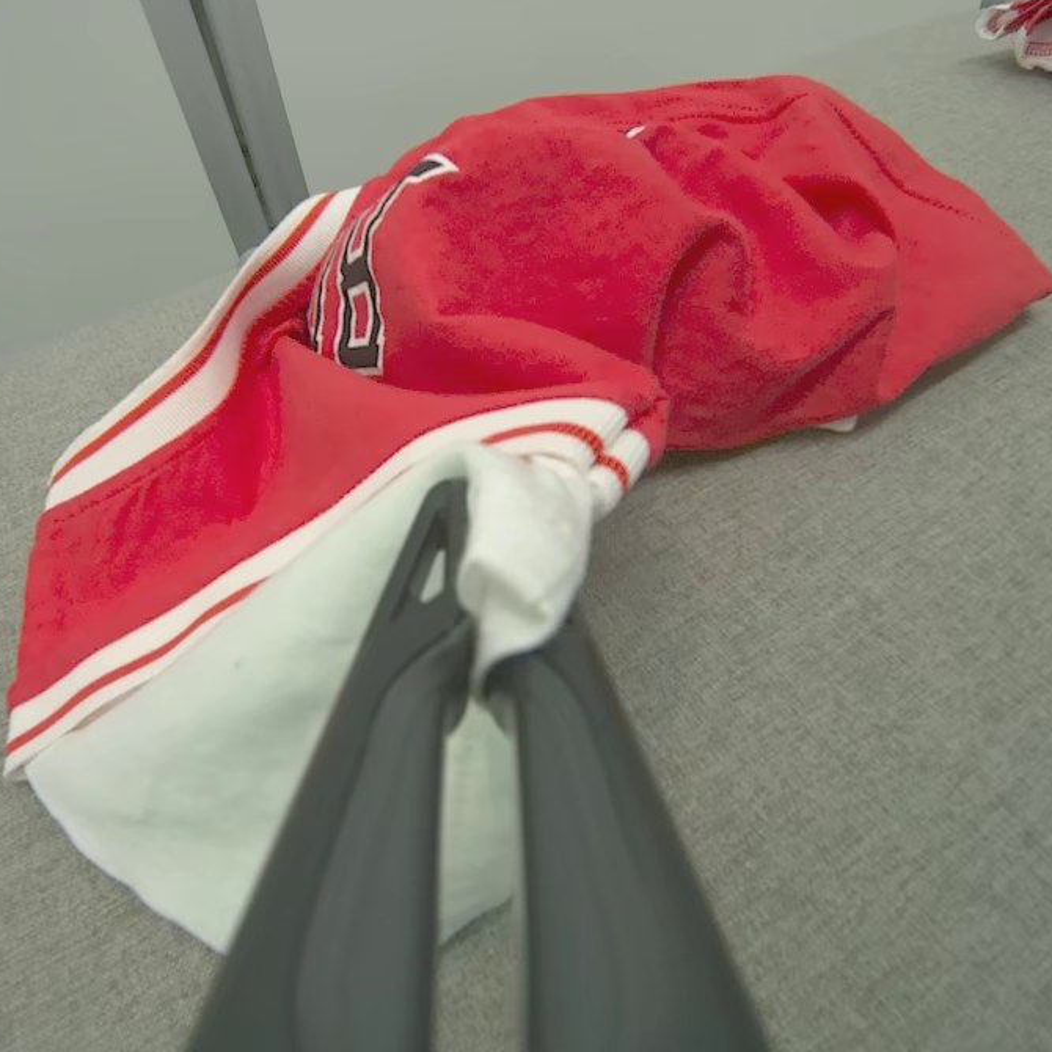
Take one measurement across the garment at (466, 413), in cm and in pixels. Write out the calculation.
Physical span ≈ 30.5 cm
Endpoints: (11, 774), (854, 107)
Apparent span = √((854 - 11)² + (774 - 107)²) = 1075 px
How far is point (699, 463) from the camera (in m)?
0.213
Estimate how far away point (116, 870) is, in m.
0.152
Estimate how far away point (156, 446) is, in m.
0.209
